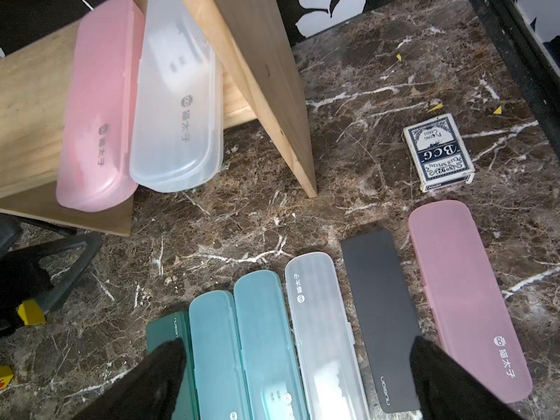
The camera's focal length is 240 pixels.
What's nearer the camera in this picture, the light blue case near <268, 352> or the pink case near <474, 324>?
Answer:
the pink case
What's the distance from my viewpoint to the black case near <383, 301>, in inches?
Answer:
12.0 inches
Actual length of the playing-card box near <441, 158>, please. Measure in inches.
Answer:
3.8 inches
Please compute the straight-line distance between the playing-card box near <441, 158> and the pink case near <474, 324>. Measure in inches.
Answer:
7.9 inches
